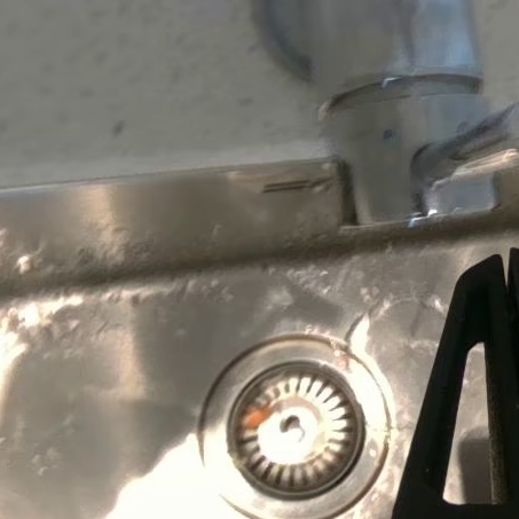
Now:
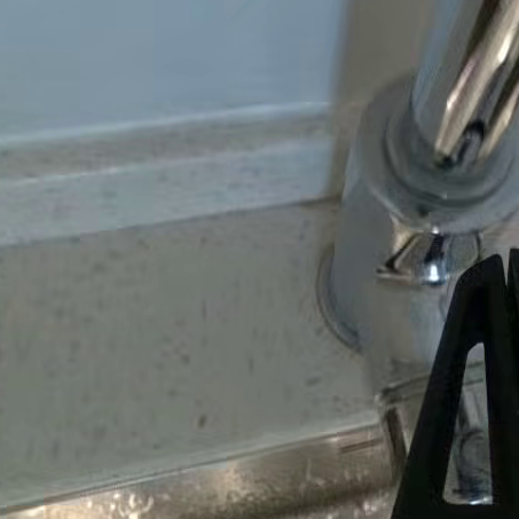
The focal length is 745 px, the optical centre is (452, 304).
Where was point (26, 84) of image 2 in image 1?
out of view
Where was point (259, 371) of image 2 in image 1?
[184, 83]
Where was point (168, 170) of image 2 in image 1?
out of view
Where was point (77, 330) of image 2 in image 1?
out of view
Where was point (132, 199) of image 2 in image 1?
out of view
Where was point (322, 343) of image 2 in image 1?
[256, 61]
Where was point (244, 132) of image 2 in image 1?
out of view
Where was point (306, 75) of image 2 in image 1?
out of view
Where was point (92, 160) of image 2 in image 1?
out of view
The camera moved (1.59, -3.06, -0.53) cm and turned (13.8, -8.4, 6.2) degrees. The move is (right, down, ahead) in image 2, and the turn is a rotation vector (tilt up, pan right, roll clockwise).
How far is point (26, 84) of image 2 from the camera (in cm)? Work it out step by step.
Match in image 1: out of view, so can't triangulate
Estimated depth ~ 21.6 cm
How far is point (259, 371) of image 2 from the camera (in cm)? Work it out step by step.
Match in image 1: (184, 83)
Lens distortion: small
Corrected for the turn = (184, 83) rotated by (-13.8, 8.4, -6.2) degrees = (298, 295)
Disparity in y = 295 - 371 = -76 px
Pixels from centre = 295 - 304 = -9 px
Depth = (focal length * move down - pixels from centre * move ahead) / disparity = (745 * (-3.06) - (-9) * (-0.53)) / (-76) = (-2279.7 - 4.77) / (-76) = -2284.47 / (-76) = 30.1 cm
